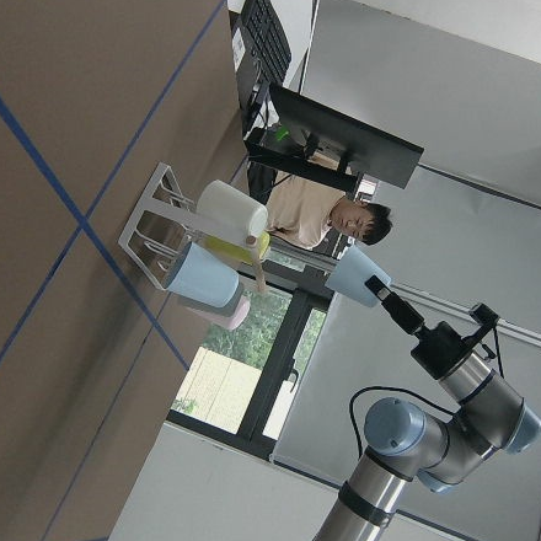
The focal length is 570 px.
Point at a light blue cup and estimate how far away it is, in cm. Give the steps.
Pixel: (354, 267)
Opposite edges: (348, 296), (372, 262)
Apparent size = √((372 - 348)² + (296 - 262)²) = 42 px
True size ≈ 6.8 cm
Distance = focal length · true size / apparent size = 570 · 6.8 / 42 = 92.3 cm
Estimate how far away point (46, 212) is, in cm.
58.1
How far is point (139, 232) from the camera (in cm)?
82.2
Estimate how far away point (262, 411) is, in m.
2.731
